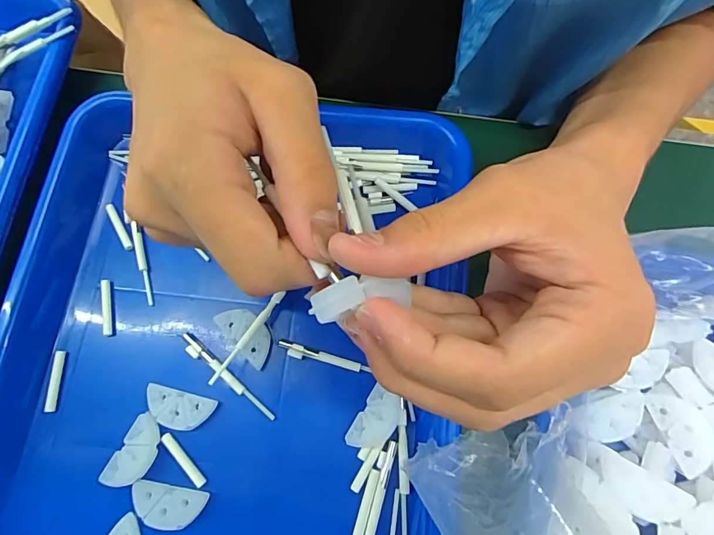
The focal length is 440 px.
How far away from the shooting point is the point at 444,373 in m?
0.12

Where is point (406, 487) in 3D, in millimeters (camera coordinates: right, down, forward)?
(25, 113, 225)

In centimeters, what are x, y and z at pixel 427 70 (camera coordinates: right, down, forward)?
(4.0, -11.3, 25.1)

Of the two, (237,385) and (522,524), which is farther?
(237,385)

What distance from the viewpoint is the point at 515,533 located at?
132mm

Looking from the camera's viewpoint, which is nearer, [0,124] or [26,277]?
[26,277]

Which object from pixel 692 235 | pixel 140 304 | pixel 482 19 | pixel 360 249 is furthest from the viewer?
pixel 140 304

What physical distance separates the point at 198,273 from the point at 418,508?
0.18 metres

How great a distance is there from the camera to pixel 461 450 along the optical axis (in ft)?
0.54

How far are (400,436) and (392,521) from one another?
4.1cm

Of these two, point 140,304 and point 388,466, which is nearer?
point 388,466

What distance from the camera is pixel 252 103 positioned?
0.485 ft

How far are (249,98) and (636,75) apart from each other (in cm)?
20.6

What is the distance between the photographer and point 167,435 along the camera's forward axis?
9.19 inches

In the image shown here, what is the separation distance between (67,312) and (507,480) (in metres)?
0.25

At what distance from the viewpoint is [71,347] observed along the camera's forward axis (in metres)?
0.25

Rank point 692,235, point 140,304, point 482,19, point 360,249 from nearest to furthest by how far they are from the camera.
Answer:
1. point 360,249
2. point 482,19
3. point 692,235
4. point 140,304

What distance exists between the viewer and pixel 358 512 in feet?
0.73

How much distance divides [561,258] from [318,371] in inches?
5.80

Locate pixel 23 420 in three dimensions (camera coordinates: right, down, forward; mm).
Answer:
(-182, 84, 231)

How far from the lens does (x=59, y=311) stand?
0.824 ft

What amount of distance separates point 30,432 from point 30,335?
53 millimetres

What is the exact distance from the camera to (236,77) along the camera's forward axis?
5.83 inches
